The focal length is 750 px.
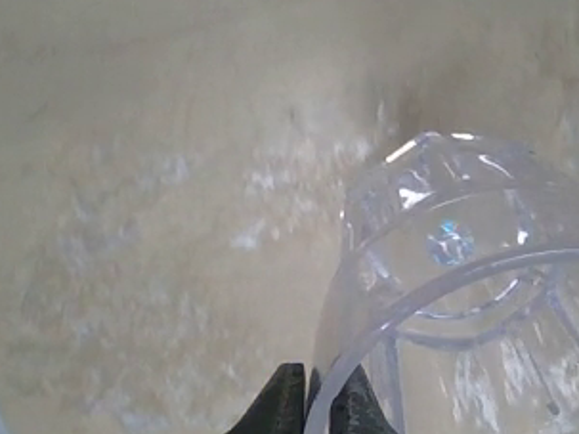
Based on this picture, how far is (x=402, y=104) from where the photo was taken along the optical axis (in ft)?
0.85

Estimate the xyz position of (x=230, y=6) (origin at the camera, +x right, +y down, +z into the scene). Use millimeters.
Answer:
(-20, -72, 264)

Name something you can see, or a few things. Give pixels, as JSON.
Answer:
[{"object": "clear glass", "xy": [545, 324]}]

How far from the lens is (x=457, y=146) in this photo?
259 millimetres

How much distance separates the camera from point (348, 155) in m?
0.27

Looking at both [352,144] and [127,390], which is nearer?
[352,144]

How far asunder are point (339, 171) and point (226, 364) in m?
0.09

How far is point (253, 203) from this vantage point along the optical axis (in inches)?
11.04

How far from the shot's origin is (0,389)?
323 mm

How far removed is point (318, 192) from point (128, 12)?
0.09 m

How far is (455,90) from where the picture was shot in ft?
0.84

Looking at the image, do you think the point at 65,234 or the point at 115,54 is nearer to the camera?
the point at 115,54

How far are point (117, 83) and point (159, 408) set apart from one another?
13.2 centimetres

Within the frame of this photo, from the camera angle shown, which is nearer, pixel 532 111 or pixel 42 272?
pixel 532 111

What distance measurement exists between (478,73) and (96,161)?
0.14 metres

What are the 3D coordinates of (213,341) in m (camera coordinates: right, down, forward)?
(-0.030, 0.050, 0.298)

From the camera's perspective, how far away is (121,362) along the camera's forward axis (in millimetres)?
308

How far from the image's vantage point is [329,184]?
27.3cm
